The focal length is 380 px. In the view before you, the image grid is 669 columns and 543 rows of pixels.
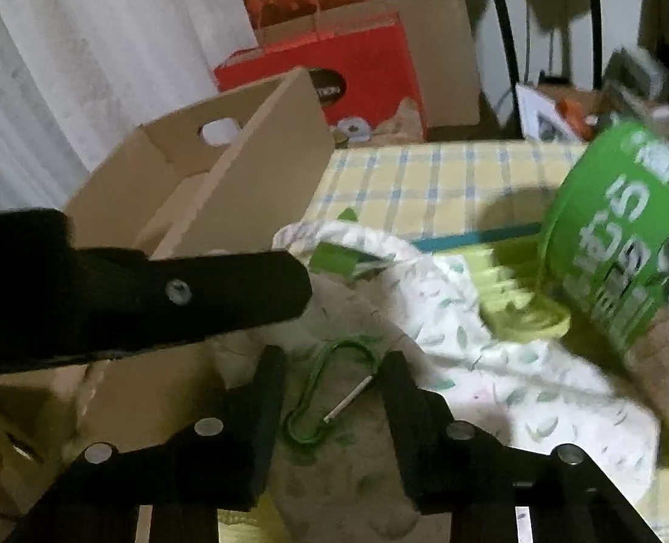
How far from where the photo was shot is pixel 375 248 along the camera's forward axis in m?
0.189

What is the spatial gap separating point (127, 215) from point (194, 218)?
24.3 centimetres

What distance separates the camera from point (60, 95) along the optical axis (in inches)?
11.47

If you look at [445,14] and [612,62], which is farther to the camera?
[612,62]

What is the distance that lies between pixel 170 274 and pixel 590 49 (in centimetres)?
108.6

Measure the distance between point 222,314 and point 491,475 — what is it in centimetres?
6.5

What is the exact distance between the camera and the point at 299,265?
0.324 ft

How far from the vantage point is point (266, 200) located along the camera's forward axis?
0.249 meters

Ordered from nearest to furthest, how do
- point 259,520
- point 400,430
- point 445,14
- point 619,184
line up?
point 400,430 → point 619,184 → point 259,520 → point 445,14

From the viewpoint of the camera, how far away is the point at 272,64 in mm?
523

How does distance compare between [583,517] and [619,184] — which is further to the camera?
[619,184]

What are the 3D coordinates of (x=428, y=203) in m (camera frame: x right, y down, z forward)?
(0.070, -0.051, 0.272)

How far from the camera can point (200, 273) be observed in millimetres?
75

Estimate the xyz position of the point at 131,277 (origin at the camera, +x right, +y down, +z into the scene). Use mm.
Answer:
(-36, 1, 60)

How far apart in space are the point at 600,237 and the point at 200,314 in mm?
145

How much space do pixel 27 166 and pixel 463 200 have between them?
1.589ft

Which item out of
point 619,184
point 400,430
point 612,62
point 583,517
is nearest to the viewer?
point 583,517

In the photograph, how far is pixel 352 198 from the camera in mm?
301

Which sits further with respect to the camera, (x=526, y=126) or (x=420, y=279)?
(x=526, y=126)

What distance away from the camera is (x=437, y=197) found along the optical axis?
27.2 cm

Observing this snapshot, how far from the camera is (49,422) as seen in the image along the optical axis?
243 mm

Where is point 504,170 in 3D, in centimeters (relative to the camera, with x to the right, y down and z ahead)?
(13.6, -8.0, 26.8)

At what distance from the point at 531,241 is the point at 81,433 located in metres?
0.260
